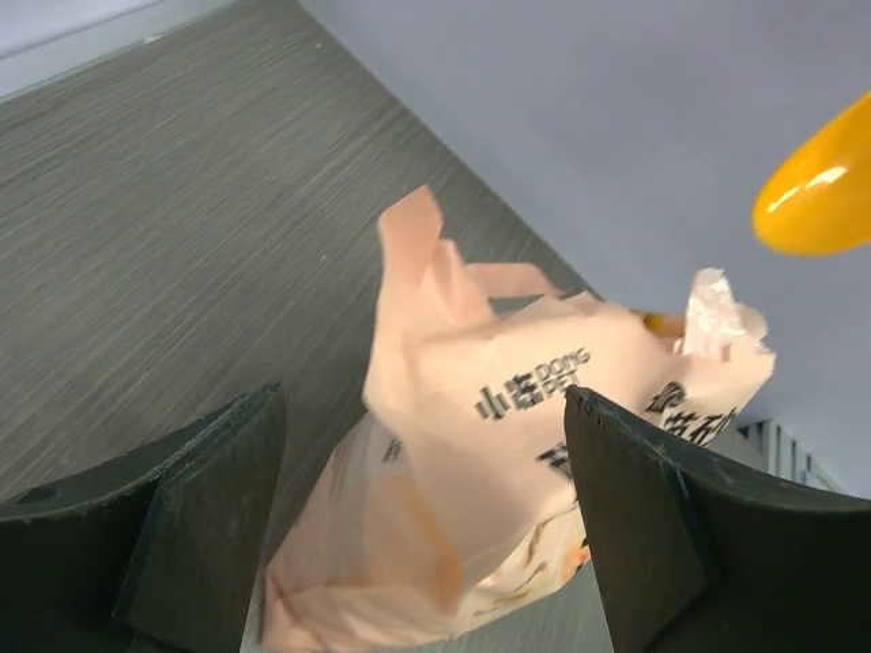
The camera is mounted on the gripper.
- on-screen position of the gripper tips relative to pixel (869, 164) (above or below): below
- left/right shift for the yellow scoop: right by 18 centimetres
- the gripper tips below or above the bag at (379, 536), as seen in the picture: above
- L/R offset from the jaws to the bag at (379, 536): left by 2 centimetres
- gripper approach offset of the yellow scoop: 12 centimetres
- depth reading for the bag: 20 centimetres
